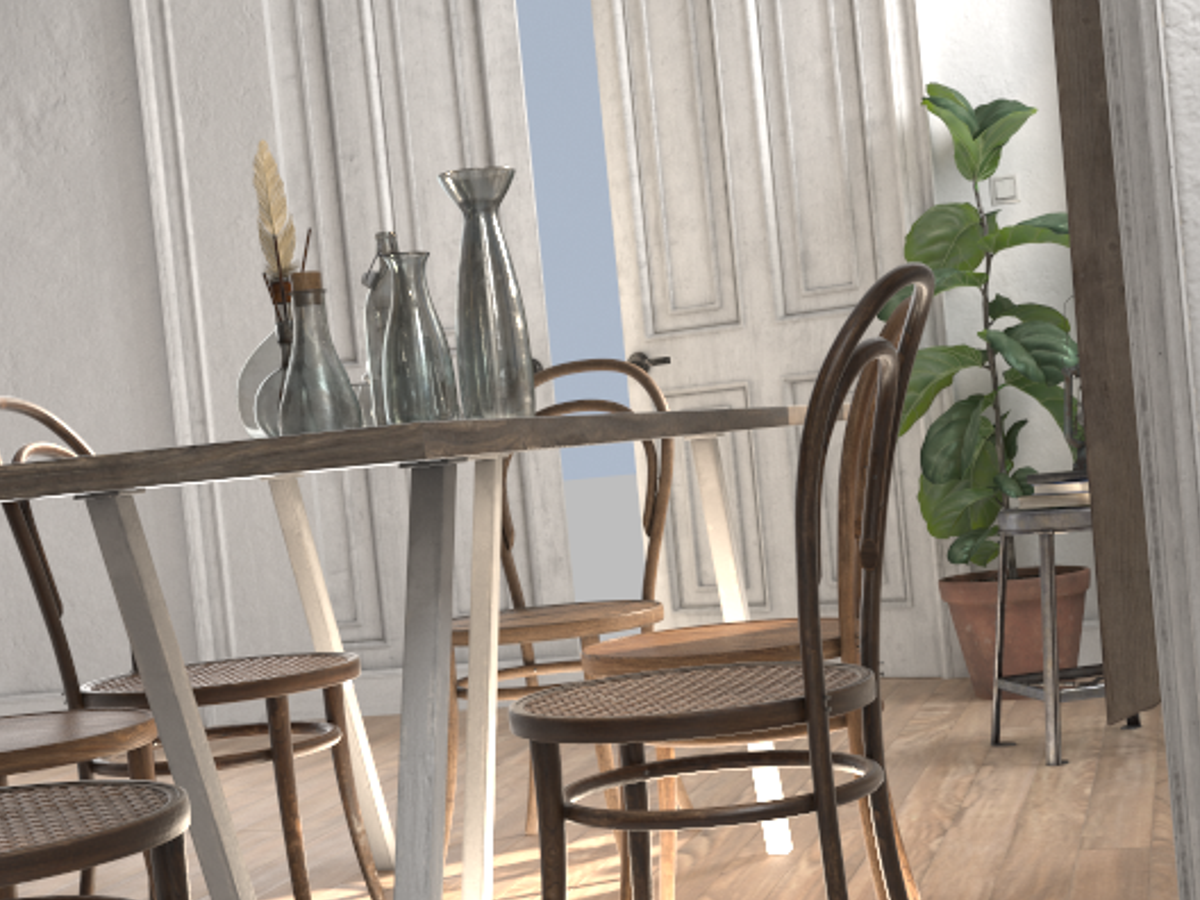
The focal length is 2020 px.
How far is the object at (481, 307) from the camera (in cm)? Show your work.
Edge pixels: (478, 167), (498, 417)
Real size ≈ 36.8 cm
Size in the image = √((498 - 478)² + (417 - 167)²) = 251 px
Distance = focal length · real size / size in the image = 2020 · 36.8 / 251 = 296.2 cm
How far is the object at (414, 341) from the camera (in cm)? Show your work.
Edge pixels: (394, 237), (400, 423)
Real size ≈ 25.7 cm
Size in the image = √((400 - 394)² + (423 - 237)²) = 186 px
Distance = focal length · real size / size in the image = 2020 · 25.7 / 186 = 279.1 cm
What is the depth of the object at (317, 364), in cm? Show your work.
Edge pixels: (304, 271), (323, 432)
Real size ≈ 19.8 cm
Size in the image = √((323 - 304)² + (432 - 271)²) = 162 px
Distance = focal length · real size / size in the image = 2020 · 19.8 / 162 = 246.9 cm
